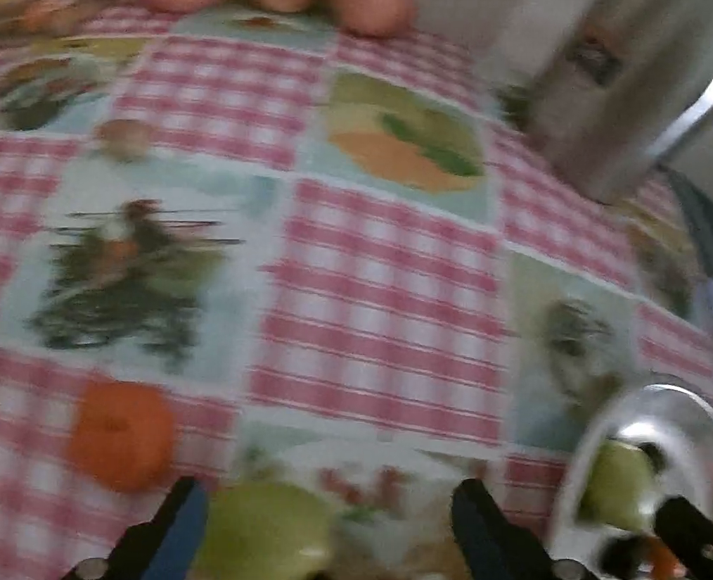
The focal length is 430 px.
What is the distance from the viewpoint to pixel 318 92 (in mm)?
266

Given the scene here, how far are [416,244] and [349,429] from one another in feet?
0.345

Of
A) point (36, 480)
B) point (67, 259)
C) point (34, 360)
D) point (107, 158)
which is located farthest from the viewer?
point (107, 158)

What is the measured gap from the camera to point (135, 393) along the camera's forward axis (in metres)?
0.130

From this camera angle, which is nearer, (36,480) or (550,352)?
(36,480)

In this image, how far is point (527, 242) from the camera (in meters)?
0.259

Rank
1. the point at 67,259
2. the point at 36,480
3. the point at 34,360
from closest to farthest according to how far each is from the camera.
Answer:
the point at 36,480 → the point at 34,360 → the point at 67,259

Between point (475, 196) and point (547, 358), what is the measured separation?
0.355ft

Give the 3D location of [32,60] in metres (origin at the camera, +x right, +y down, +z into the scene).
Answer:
(-0.235, -0.191, 0.226)

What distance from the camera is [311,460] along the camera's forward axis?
0.537 feet

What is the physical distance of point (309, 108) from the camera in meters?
0.256

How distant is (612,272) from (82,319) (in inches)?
12.96

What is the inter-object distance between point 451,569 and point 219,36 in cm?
37.0

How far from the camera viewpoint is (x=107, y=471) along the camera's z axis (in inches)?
4.43

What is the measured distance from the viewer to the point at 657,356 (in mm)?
260

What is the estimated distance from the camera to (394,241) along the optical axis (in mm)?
226

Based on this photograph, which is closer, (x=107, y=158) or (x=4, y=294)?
(x=4, y=294)

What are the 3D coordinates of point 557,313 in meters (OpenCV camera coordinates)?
(0.121, 0.010, 0.241)

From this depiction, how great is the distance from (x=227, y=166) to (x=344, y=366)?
0.124 meters

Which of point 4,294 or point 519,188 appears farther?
point 519,188

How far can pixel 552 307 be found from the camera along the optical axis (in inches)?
9.49

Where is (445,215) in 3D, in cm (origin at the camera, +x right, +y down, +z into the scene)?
(5.2, -4.4, 24.6)

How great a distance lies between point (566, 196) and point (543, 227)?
56mm
